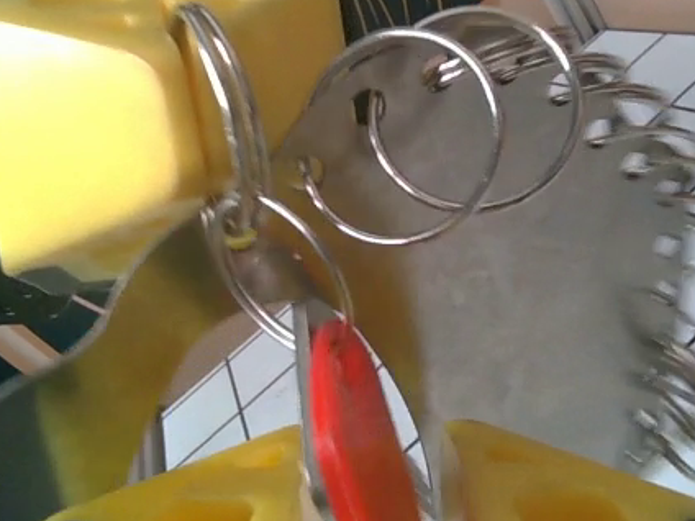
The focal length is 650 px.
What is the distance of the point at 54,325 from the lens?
747 millimetres

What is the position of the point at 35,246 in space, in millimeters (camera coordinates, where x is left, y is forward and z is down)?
(37, 78, -2)

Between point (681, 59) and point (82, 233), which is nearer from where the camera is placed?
point (82, 233)

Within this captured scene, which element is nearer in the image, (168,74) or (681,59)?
(168,74)

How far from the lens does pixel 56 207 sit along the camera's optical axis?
0.07 metres

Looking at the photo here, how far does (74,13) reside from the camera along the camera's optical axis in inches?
2.82

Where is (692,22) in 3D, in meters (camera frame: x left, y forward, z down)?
(-0.362, 0.649, -0.250)

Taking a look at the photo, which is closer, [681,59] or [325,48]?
[325,48]

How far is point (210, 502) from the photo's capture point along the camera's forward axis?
0.07 meters

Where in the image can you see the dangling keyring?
(248, 217)

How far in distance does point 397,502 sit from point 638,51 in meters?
0.73

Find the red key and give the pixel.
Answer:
(345, 415)

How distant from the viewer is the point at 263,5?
0.239 ft

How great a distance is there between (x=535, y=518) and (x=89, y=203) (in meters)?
0.06

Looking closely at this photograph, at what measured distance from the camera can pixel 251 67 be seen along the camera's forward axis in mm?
69

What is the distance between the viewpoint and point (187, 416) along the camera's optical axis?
0.73 meters

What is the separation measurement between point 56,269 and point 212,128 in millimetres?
32

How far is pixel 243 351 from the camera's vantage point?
0.76 m
